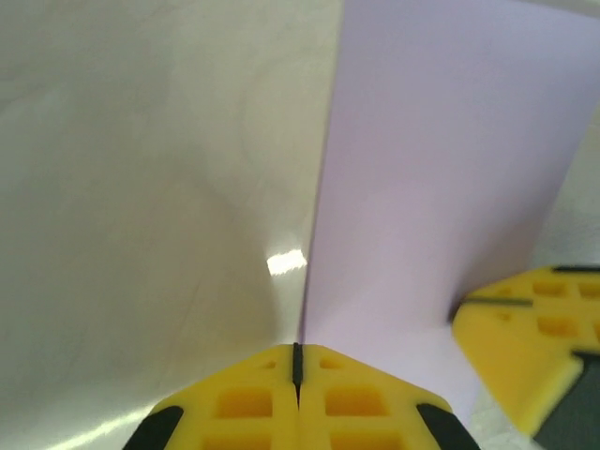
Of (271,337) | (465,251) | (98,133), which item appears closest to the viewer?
(98,133)

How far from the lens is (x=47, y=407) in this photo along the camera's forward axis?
0.255 feet

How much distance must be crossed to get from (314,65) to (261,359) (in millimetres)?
64

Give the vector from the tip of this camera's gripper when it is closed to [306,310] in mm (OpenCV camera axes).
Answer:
(2, -11, 11)

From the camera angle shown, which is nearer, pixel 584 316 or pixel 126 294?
pixel 126 294

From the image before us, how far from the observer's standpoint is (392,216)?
0.10 m

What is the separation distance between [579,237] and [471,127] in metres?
0.11

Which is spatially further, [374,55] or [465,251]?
[465,251]

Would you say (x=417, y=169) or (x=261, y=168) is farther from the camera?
(x=417, y=169)

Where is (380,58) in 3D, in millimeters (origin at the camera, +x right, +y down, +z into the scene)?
(20, -38, 83)

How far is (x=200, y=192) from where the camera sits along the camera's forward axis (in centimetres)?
7.6

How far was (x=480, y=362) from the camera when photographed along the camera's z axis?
122mm

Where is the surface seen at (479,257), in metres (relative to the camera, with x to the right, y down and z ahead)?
(0.068, 0.011, 0.134)

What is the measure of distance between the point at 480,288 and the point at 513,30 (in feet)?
0.29

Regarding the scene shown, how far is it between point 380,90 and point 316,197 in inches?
1.15

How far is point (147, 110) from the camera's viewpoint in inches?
2.57

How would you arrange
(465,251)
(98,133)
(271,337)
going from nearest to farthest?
(98,133)
(271,337)
(465,251)

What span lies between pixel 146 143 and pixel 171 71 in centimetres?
1.4

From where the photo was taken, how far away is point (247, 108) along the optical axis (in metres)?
0.07

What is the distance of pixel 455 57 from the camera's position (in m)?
0.09

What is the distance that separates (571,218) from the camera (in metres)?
0.16

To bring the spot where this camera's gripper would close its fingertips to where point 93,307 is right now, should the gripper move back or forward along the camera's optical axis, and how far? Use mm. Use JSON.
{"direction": "back", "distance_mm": 19}

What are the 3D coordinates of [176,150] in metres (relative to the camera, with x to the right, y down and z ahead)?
(-0.023, -0.015, 0.070)

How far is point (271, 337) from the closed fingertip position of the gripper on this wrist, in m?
0.01

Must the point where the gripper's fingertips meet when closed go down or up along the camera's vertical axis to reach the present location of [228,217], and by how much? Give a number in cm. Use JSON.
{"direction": "up", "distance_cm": 3.7}

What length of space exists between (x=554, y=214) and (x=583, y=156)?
0.02m

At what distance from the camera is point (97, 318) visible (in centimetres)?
7.6
